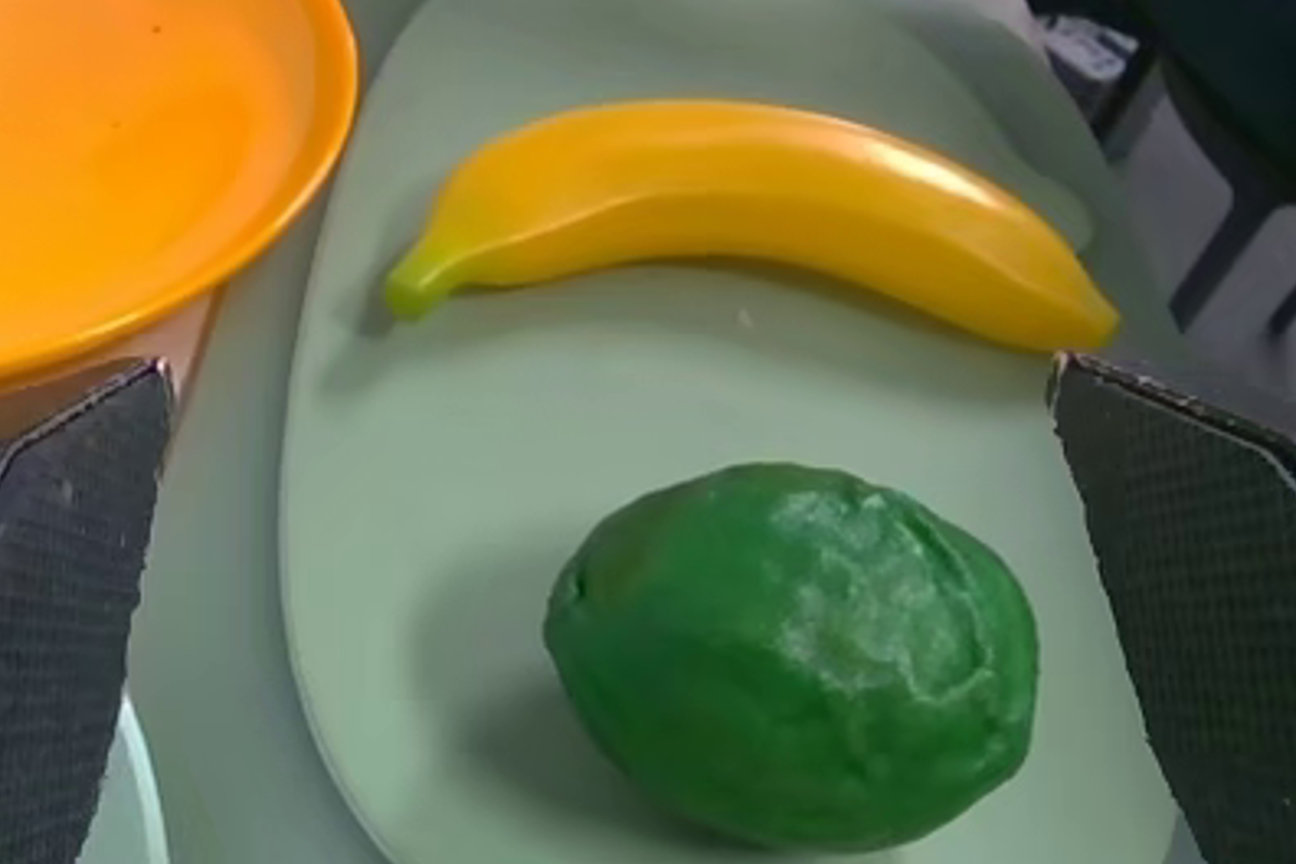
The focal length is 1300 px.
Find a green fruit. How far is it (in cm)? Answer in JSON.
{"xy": [800, 656], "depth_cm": 16.6}
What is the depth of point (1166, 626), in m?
0.085
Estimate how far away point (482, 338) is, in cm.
26.2
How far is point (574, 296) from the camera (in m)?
0.276
